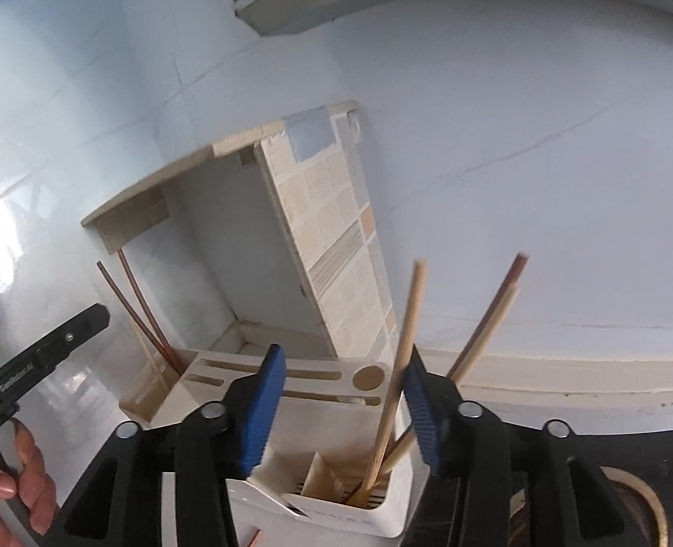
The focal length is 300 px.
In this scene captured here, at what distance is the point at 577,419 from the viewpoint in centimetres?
22.1

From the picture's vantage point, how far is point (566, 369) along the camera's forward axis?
10.06 inches

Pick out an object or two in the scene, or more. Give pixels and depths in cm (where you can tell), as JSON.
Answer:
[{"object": "stove burner", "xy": [644, 515]}, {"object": "cream utensil rack", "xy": [349, 516], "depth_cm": 15.6}]

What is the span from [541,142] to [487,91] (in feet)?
0.181

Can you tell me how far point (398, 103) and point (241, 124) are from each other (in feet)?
0.526

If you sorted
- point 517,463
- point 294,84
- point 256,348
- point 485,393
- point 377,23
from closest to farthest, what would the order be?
point 517,463, point 377,23, point 294,84, point 485,393, point 256,348

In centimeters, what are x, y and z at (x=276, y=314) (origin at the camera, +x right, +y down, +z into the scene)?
(-8.8, 5.9, 43.6)

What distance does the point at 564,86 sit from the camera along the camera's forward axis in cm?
13.7

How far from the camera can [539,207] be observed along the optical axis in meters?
0.198

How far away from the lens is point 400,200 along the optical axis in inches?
9.90

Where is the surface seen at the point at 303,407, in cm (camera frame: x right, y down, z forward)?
(-2.1, 8.1, 17.1)

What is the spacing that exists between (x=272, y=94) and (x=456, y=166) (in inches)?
6.94

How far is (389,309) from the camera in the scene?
0.287m

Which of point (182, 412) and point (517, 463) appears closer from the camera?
point (517, 463)

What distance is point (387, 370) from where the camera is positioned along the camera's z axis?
0.170 m

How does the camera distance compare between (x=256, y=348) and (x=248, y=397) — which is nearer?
(x=248, y=397)

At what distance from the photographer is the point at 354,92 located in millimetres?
213

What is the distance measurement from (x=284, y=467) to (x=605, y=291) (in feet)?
1.109
